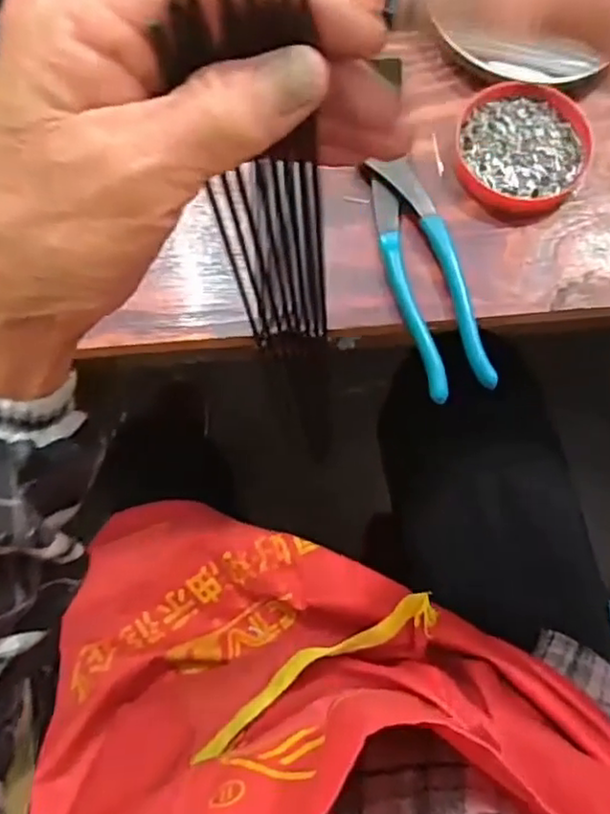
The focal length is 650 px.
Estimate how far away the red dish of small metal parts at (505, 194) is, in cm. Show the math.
Edges: (521, 83), (521, 221)
Actual size across the view ≈ 8.2 cm
Size in pixels = 221 - 83 = 138 px
Depth = focal length * actual size / size in pixels = 650 * 8.2 / 138 = 38.6 cm
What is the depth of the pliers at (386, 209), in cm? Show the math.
Edges: (366, 161), (447, 400)
Actual size across the view ≈ 14.2 cm
Size in pixels = sqrt((447 - 366)^2 + (400 - 161)^2) = 252 px
Depth = focal length * actual size / size in pixels = 650 * 14.2 / 252 = 36.6 cm
